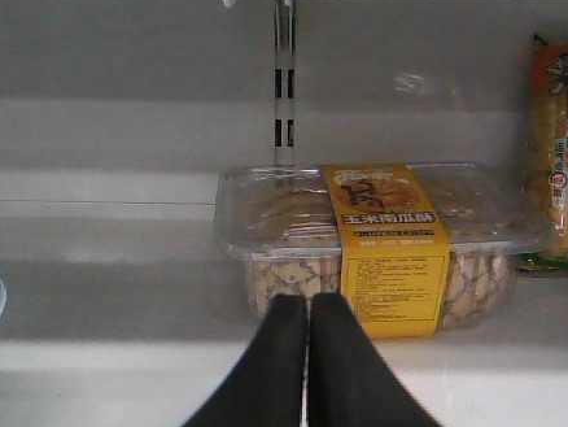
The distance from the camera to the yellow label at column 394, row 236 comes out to 17.1 inches.
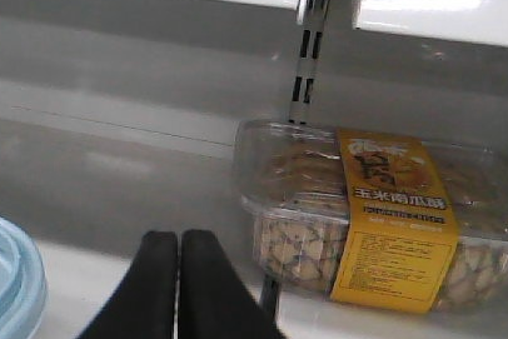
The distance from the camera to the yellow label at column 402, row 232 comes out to 17.1 inches.
